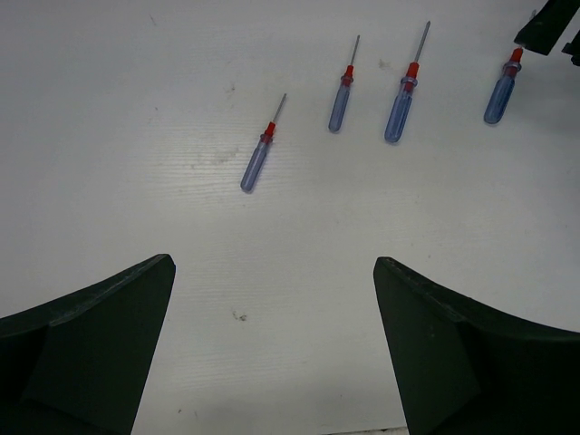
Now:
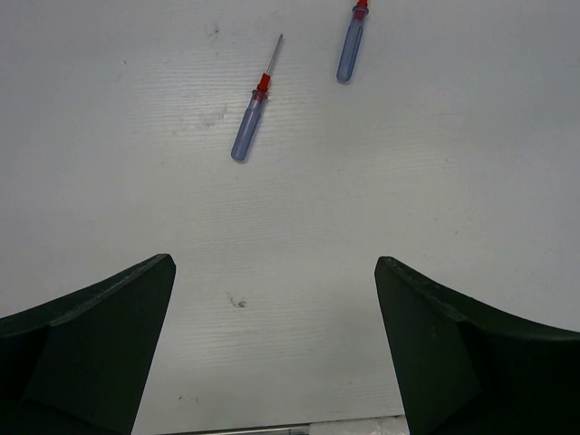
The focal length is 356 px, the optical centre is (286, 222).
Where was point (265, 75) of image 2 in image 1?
[271, 123]
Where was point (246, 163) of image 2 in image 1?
[252, 193]
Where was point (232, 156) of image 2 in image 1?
[241, 186]
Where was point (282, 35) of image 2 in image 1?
[285, 94]
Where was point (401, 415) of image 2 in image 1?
[389, 428]
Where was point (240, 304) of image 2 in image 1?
[242, 318]
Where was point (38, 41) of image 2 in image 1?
[86, 89]
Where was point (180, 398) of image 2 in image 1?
[179, 411]
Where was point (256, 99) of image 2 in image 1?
[263, 141]
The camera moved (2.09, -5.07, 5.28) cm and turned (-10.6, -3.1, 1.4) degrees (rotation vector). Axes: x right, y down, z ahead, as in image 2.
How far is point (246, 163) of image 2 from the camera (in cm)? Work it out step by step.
Same point in image 1: (252, 193)
Lens distortion: small
With the camera's turn undone = (252, 193) rotated by (10.6, 3.1, -1.4) degrees = (269, 126)
Parallax in y = 126 - 163 = -37 px
Pixels from centre = 126 - 222 = -96 px
Depth = (focal length · move down - pixels from centre · move ahead) / parallax = (356 · (-5.07) - (-96) · 5.28) / (-37) = (-1804.92 - (-506.88)) / (-37) = -1298.04 / (-37) = 35.1 cm
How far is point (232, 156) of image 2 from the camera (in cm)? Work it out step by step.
Same point in image 1: (241, 186)
Lens distortion: small
With the camera's turn undone = (241, 186) rotated by (10.6, 3.1, -1.4) degrees = (258, 119)
Parallax in y = 119 - 156 = -37 px
Pixels from centre = 119 - 222 = -103 px
Depth = (focal length · move down - pixels from centre · move ahead) / parallax = (356 · (-5.07) - (-103) · 5.28) / (-37) = (-1804.92 - (-543.84)) / (-37) = -1261.08 / (-37) = 34.1 cm
